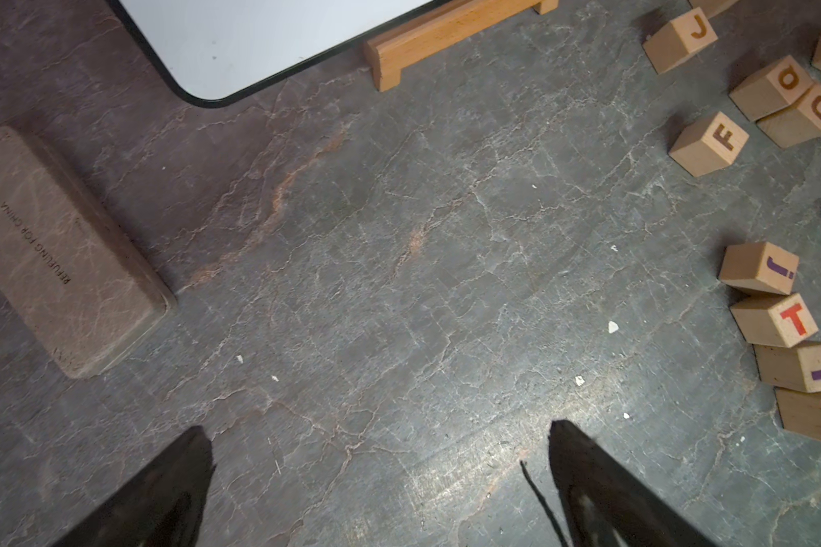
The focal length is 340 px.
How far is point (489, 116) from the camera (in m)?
0.29
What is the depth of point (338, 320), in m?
0.26
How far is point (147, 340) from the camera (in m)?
0.25
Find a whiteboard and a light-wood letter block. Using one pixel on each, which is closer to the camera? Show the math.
Whiteboard: at (235, 10), depth ~ 18.8 cm
Light-wood letter block: at (685, 36), depth ~ 27.3 cm
Depths: 18.8 < 27.3
Closer to the camera: whiteboard
